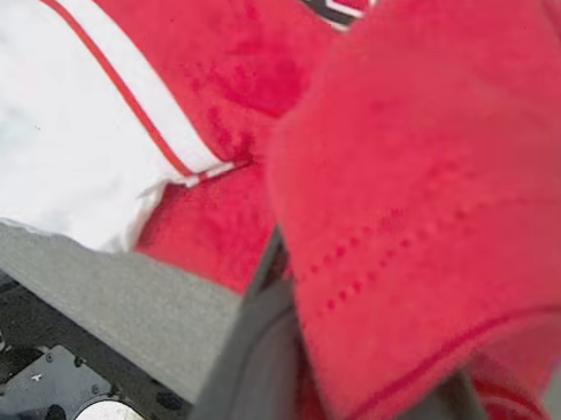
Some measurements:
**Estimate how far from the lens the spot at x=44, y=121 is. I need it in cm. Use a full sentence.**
The estimated depth of the spot at x=44, y=121 from the camera is 24.2 centimetres.

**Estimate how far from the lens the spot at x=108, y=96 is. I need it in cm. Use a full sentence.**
The estimated depth of the spot at x=108, y=96 from the camera is 22.5 centimetres.

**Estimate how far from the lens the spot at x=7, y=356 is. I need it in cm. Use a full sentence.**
The estimated depth of the spot at x=7, y=356 from the camera is 54.9 centimetres.

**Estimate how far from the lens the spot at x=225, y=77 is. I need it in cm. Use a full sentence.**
The estimated depth of the spot at x=225, y=77 from the camera is 20.6 centimetres.

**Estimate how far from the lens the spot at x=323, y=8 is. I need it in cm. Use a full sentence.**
The estimated depth of the spot at x=323, y=8 from the camera is 19.5 centimetres.

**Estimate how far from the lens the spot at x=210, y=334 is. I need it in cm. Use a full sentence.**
The estimated depth of the spot at x=210, y=334 from the camera is 22.9 centimetres.

